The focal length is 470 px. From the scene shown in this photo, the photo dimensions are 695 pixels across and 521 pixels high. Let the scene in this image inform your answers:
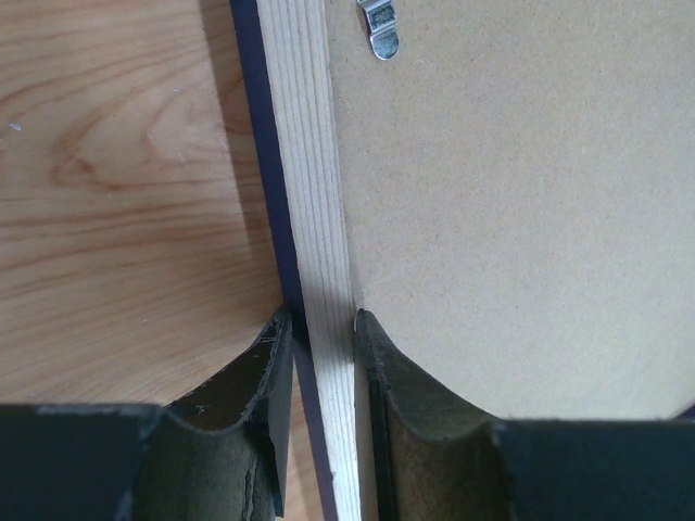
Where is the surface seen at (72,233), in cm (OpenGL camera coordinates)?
(-6.7, 0.6, -11.0)

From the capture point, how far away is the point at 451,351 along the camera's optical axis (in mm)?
193

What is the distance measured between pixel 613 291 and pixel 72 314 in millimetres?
234

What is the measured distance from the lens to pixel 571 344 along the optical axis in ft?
0.780

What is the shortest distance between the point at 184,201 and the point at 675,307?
287mm

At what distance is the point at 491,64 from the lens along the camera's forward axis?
145 mm

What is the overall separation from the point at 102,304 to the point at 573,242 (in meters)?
0.180

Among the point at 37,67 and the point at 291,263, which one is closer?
the point at 37,67

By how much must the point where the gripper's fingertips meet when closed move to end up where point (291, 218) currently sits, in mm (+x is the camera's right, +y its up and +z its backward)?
(-8, 30, 22)

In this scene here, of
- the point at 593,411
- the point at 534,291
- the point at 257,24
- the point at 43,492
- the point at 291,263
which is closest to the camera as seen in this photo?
the point at 43,492

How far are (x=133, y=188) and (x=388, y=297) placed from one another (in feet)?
0.295

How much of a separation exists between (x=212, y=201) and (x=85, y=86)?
0.039 meters

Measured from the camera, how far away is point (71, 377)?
0.124 meters

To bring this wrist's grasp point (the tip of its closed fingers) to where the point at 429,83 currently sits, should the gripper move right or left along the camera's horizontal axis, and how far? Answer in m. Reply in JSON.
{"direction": "right", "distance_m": 0.031}

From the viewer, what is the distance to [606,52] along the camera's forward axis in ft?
0.538

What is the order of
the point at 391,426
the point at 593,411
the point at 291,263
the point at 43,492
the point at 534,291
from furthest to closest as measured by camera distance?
the point at 593,411
the point at 534,291
the point at 291,263
the point at 391,426
the point at 43,492

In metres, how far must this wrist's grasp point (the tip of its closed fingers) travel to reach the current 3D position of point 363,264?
0.022

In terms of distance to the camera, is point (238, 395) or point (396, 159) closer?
point (238, 395)

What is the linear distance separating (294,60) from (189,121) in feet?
0.097

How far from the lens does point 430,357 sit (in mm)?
188

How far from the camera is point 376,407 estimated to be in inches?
3.82

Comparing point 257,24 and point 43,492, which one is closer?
point 43,492

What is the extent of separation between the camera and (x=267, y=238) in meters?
0.137

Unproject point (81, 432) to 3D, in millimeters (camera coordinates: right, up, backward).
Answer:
(-19, -12, -32)

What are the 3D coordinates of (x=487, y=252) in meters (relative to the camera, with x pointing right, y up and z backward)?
(0.052, 0.003, -0.179)

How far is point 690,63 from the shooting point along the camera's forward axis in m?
0.188

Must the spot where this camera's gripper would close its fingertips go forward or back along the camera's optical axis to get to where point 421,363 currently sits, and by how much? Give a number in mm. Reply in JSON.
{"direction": "forward", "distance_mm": 38}
